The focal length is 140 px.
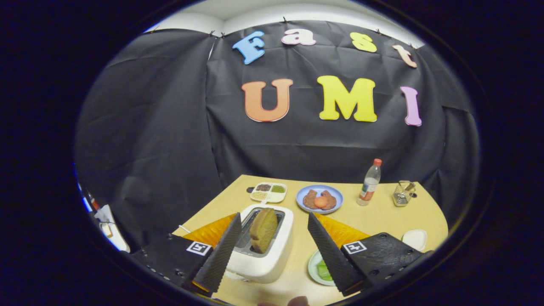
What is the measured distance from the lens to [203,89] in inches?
29.33

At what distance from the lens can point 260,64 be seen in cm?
71.0

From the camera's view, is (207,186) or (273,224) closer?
(273,224)

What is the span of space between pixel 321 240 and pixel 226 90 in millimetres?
969

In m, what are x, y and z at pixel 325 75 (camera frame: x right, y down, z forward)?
(0.293, -0.547, 0.639)

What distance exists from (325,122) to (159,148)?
96.8 centimetres

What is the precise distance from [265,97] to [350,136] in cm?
57.9

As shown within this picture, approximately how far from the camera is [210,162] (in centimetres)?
89.6

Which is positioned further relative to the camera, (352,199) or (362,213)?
(352,199)

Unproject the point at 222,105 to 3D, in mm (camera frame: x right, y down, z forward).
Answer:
(-355, -383, 801)

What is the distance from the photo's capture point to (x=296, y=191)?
63.9cm

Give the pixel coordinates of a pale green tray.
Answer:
(313, 267)

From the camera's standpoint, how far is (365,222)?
1.209 ft

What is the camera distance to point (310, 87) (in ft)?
2.286

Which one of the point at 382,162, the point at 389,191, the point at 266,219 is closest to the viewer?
the point at 266,219

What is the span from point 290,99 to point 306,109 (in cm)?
11.8

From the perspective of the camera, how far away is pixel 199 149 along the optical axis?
2.651 feet

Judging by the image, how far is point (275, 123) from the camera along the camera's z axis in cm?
80.9
